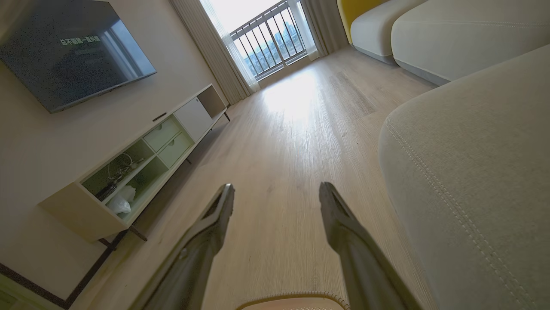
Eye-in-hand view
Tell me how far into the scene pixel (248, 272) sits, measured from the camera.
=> 0.7 meters
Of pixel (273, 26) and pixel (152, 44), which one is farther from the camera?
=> pixel (273, 26)
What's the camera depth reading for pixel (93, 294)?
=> 1.1 meters
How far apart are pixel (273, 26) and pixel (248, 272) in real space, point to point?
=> 3.4 meters
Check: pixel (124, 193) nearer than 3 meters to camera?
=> yes
